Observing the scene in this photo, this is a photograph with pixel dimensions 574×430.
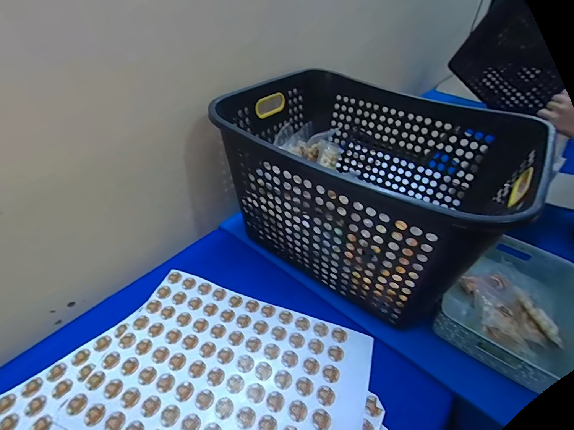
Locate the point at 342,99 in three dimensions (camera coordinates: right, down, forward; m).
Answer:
(0.153, -0.315, 0.810)

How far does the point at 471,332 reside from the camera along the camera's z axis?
538mm

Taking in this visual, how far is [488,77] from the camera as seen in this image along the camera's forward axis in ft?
4.873

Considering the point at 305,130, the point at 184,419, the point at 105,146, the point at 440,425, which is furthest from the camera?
the point at 305,130

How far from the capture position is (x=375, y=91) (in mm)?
755

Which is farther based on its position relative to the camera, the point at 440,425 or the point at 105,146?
the point at 105,146

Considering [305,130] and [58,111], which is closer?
[58,111]

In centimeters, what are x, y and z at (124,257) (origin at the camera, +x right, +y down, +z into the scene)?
(-38.0, 9.9, 69.5)

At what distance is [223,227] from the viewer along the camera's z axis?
0.843 metres

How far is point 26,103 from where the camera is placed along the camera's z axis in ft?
1.853

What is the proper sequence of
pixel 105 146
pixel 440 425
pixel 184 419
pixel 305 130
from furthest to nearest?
pixel 305 130 → pixel 105 146 → pixel 440 425 → pixel 184 419

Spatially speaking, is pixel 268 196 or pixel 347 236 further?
pixel 268 196

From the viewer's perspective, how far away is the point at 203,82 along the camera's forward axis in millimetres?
602

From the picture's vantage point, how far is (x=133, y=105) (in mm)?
619

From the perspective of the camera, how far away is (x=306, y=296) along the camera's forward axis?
669 millimetres

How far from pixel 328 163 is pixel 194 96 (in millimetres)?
390

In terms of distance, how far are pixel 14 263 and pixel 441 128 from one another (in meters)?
0.958

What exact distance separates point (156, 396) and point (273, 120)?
0.625 meters

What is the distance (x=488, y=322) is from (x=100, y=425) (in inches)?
27.12

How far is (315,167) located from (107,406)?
1.720ft

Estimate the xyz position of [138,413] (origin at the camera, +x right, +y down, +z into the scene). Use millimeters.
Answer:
(-244, 328, 491)

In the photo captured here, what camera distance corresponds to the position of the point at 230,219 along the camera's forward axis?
2.790ft

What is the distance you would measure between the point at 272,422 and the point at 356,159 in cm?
67.2
